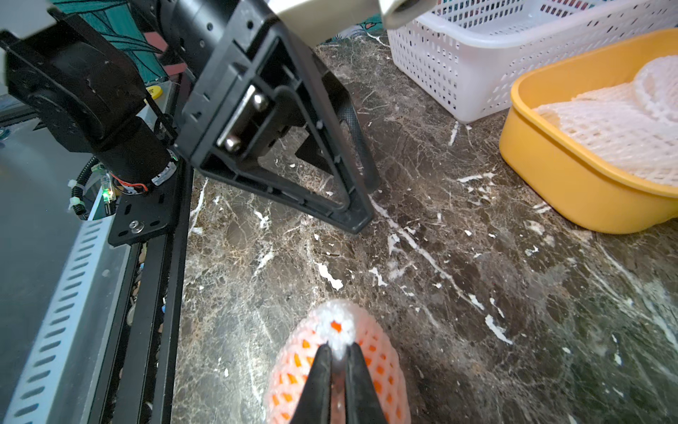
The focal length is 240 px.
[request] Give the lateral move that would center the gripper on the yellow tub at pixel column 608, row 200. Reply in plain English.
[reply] About 20 centimetres to the right.
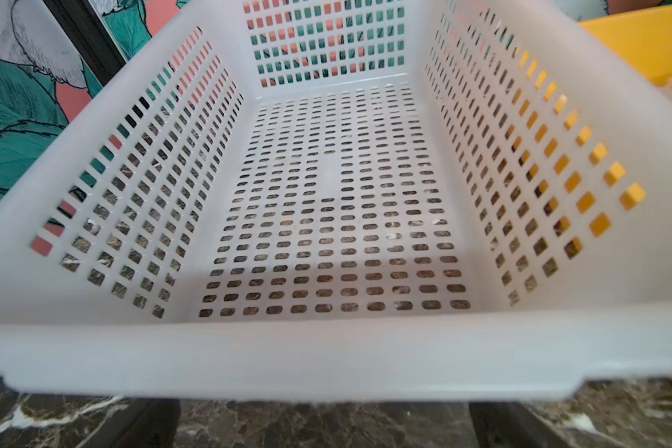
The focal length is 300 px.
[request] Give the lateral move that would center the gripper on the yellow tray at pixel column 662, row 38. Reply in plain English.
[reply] About 25 centimetres to the right.
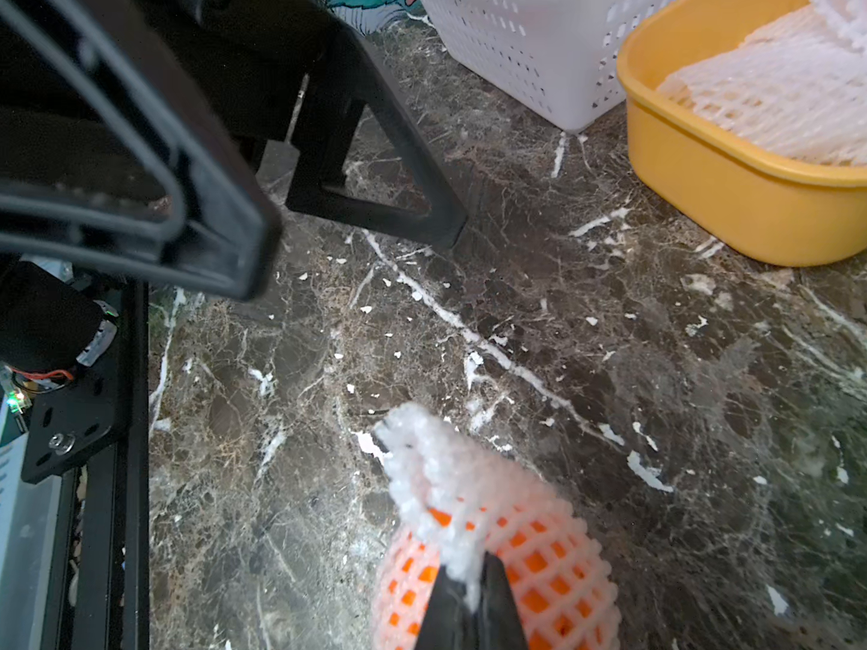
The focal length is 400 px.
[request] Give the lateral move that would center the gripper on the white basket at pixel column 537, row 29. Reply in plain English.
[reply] About 4 centimetres to the right.
